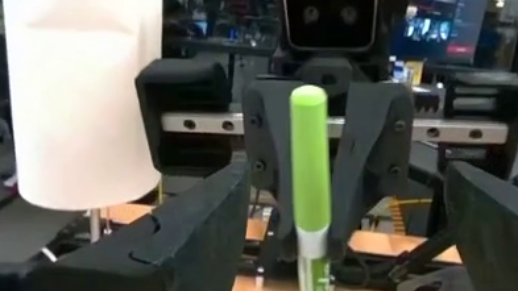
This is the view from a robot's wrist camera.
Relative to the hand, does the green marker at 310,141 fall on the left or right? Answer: The answer is left.
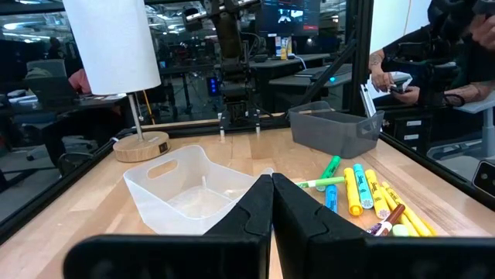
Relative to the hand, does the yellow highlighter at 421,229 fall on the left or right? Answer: The answer is right.
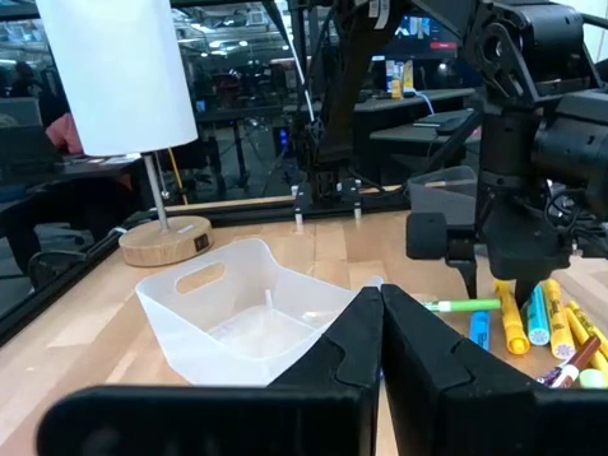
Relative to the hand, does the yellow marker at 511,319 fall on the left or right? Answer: The answer is right.
